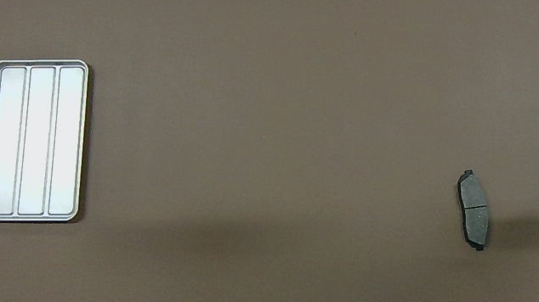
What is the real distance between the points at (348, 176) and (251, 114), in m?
0.18
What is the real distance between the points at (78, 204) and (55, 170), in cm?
6.2
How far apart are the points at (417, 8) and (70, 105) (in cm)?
55.1
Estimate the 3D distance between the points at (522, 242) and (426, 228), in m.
0.14
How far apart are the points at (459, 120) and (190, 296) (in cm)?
47.9
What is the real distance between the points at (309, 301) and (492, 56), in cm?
46.1
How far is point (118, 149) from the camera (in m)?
0.87
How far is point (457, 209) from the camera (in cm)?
86.7
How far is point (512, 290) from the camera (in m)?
0.85
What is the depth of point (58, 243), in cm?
84.9
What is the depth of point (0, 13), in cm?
90.0
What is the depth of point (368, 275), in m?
0.85
